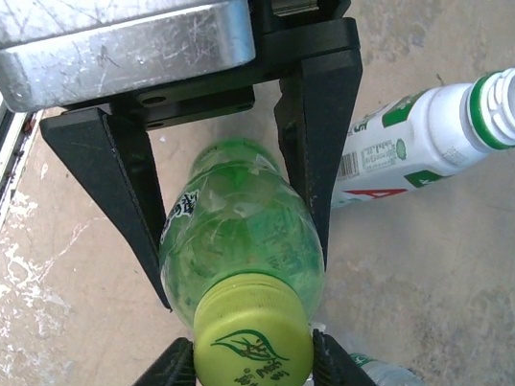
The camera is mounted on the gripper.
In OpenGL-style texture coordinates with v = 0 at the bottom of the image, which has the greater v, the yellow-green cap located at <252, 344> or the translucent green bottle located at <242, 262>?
the translucent green bottle
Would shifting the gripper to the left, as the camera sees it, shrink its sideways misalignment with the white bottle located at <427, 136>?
no
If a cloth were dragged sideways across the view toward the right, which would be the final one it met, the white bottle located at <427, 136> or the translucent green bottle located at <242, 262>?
the white bottle
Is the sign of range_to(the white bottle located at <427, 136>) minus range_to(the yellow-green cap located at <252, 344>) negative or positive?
positive
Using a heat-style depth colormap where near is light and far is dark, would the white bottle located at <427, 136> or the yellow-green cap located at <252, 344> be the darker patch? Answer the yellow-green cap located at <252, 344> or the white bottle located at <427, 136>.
the white bottle
